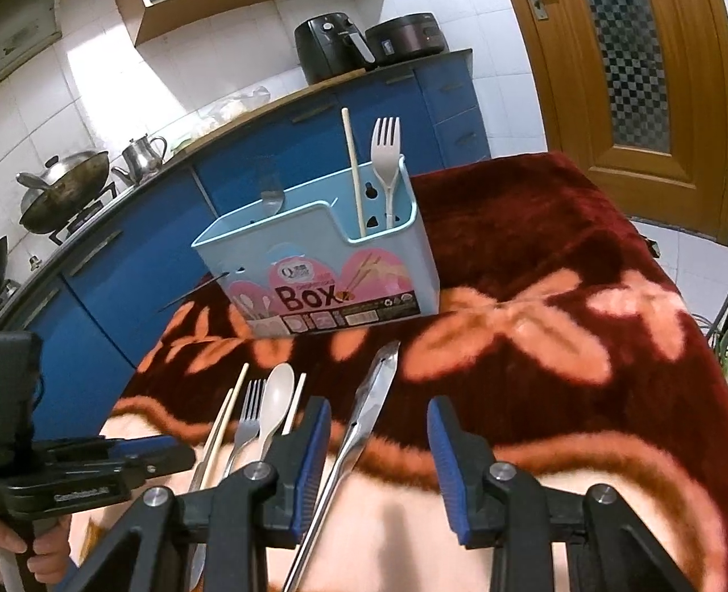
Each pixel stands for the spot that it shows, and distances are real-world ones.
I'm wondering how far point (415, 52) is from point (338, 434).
56.6 inches
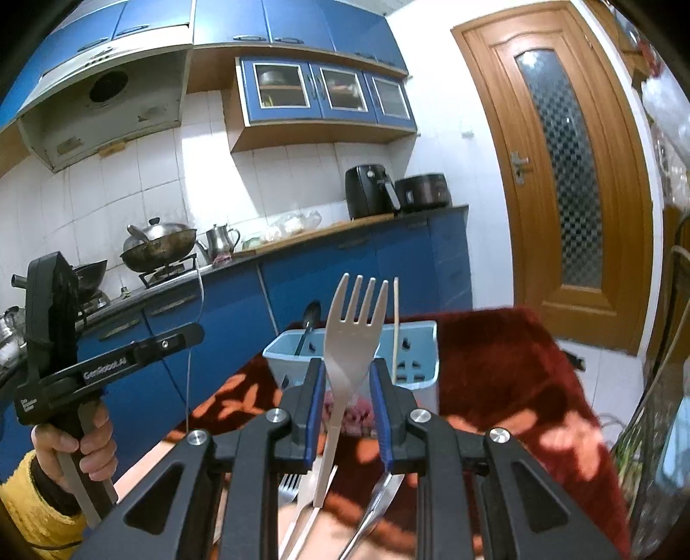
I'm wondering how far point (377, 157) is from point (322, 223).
25.9 inches
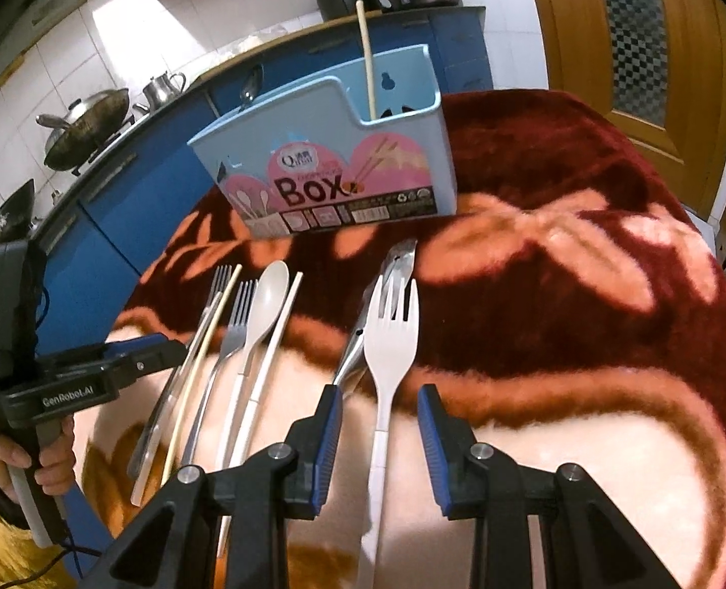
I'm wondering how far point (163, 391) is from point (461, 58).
56.5 inches
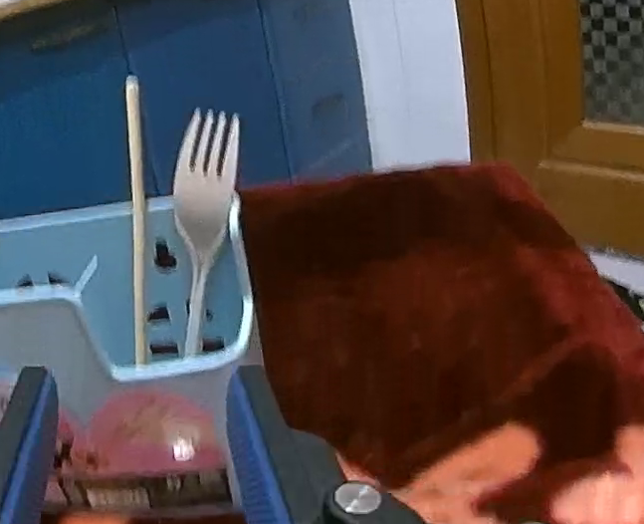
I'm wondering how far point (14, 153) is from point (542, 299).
29.1 inches
